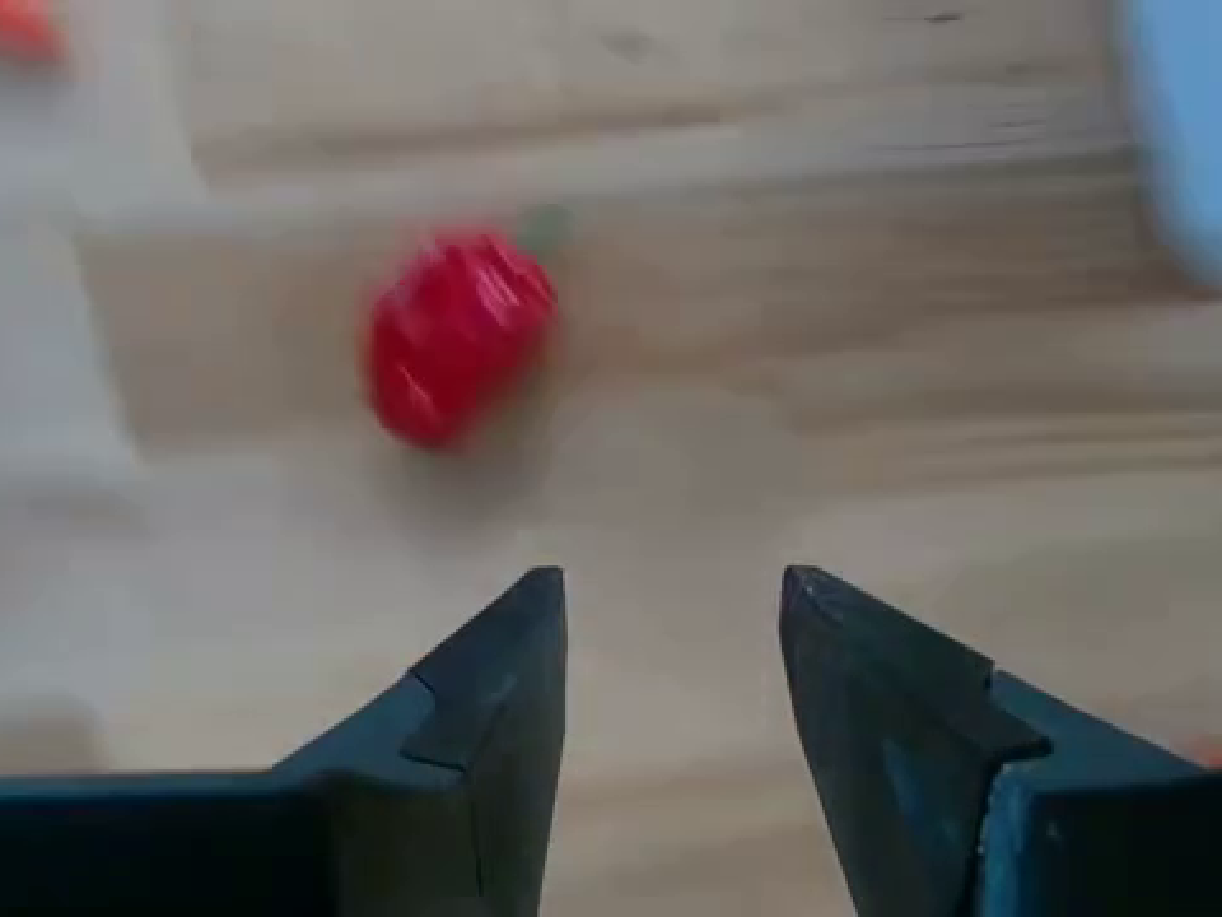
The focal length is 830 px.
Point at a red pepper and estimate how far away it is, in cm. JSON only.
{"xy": [464, 309], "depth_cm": 13.1}
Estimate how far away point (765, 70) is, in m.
0.141
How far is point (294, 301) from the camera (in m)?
0.142
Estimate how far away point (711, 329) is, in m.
0.150
